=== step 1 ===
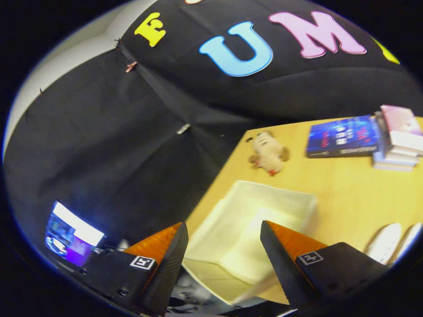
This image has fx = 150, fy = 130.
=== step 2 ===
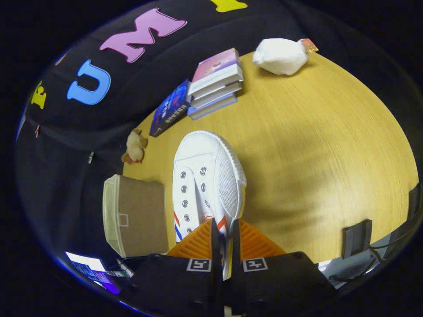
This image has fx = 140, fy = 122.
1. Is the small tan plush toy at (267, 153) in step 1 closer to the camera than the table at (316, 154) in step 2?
No.
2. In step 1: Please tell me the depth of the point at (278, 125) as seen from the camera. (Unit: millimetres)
756
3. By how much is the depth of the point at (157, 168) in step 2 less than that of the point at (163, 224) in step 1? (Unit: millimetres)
328
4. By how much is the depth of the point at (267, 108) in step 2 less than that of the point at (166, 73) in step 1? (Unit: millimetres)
532
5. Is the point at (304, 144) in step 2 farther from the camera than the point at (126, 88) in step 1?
No.
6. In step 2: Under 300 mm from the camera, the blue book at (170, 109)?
No.
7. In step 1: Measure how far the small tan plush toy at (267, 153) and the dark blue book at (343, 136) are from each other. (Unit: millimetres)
297
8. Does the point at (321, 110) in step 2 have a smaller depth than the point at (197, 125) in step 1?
Yes.
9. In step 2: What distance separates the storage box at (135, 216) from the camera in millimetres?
331
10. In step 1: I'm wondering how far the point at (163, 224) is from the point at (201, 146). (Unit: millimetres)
674
